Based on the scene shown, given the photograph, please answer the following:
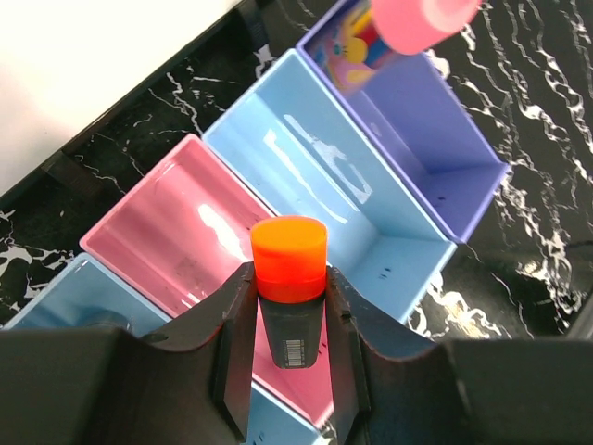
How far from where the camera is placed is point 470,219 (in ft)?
0.825

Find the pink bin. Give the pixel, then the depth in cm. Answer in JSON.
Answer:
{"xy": [153, 245], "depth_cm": 23.8}

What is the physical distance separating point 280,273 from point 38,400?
0.092m

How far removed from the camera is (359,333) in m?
0.079

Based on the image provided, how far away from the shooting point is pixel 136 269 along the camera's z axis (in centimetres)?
19.9

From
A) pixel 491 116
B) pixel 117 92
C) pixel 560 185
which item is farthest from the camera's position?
pixel 560 185

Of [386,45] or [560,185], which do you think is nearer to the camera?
[386,45]

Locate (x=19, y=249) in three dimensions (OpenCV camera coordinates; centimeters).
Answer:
(-16.5, 1.4, 21.2)

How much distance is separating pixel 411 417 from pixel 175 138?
0.236 m

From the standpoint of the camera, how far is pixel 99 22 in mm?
180

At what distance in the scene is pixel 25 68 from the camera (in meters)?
0.167

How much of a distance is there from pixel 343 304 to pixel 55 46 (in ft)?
0.599

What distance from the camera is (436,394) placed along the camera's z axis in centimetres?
3.7

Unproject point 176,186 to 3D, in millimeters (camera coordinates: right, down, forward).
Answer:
(-81, -26, 240)

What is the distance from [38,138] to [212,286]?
0.134 meters

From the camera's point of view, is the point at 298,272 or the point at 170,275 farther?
the point at 170,275

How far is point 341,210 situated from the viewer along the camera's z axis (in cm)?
29.4

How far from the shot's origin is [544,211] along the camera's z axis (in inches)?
15.85
